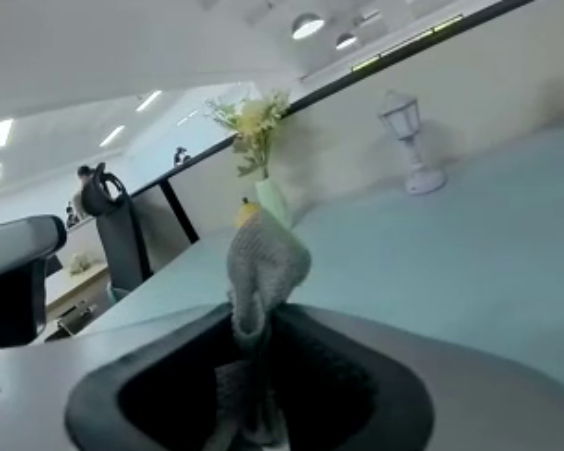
distance camera to the grey knitted cloth seen at column 269, row 270	0.107 m
distance camera to the point at column 333, row 180	0.664 m
distance camera to the point at column 256, row 58	4.379 m
distance camera to the point at column 39, row 97	1.721 m
distance camera to the point at column 176, row 106	5.068 m
distance camera to the point at column 343, row 21	4.718 m
closer one (the point at column 36, row 309, the point at column 522, row 176)	the point at column 36, row 309
